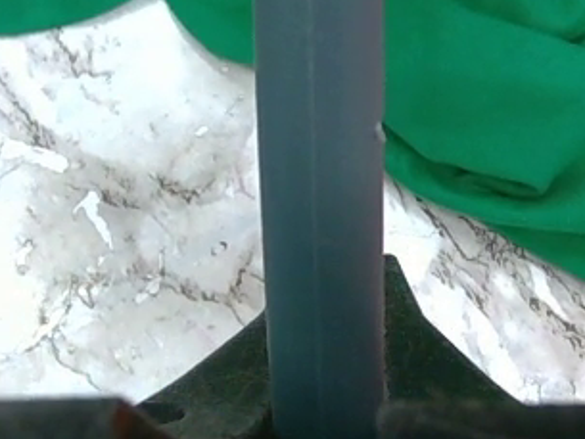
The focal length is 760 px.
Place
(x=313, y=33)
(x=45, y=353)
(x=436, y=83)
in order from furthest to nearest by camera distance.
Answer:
(x=45, y=353)
(x=436, y=83)
(x=313, y=33)

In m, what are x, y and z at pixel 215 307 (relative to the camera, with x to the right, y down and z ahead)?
(-0.025, 0.029, 0.255)

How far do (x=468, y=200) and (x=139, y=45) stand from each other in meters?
0.126

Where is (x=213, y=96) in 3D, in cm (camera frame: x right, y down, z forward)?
(-2.7, -4.3, 26.4)

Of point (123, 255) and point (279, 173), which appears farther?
point (123, 255)

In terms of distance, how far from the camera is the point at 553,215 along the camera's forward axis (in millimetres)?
224

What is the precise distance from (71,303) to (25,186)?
4.2 centimetres

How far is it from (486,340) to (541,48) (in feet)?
0.326

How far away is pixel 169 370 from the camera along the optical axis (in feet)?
0.827

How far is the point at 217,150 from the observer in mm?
262

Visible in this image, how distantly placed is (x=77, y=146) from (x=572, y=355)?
0.182 meters

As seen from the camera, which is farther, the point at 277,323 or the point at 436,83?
the point at 436,83

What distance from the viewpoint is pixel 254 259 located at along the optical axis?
0.257 meters

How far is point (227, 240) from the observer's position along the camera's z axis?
257mm

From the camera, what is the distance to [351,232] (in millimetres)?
64

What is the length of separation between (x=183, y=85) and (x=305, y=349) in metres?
0.208

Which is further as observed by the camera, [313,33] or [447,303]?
[447,303]

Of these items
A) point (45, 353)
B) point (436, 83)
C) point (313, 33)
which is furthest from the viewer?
point (45, 353)

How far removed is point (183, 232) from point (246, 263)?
0.077 ft

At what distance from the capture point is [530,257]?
25.5cm

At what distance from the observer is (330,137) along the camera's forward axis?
0.196 ft

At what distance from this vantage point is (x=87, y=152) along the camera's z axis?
26.2 cm

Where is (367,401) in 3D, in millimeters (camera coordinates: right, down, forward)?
(7, 17, 71)
